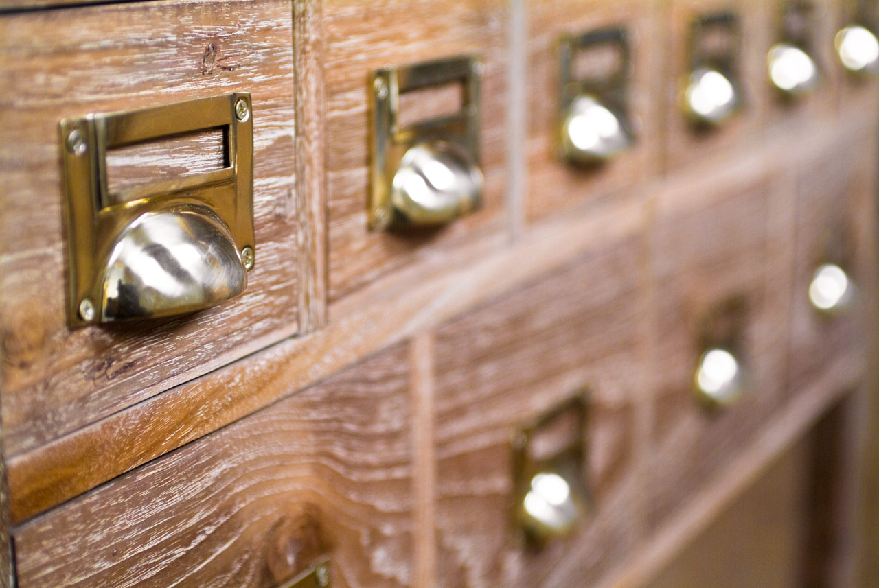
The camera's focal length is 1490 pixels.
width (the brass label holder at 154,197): 7.7cm.
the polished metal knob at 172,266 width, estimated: 4.8cm.
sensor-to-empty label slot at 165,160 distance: 53.1cm.
